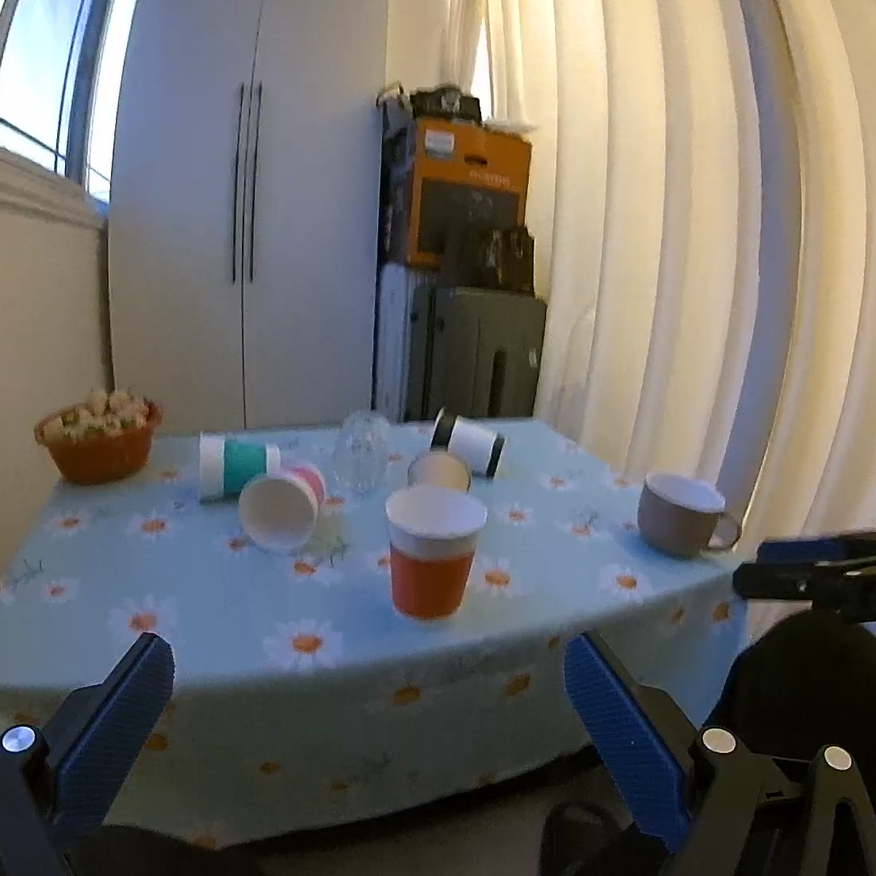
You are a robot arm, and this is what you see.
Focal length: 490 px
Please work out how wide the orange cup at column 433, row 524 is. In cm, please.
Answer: 6.0 centimetres
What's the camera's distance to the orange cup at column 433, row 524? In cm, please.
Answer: 33.2 centimetres
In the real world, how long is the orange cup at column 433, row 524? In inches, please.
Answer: 4.0 inches
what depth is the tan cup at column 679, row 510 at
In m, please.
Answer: 0.428 metres
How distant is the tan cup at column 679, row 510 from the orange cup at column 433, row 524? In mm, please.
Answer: 287 millimetres
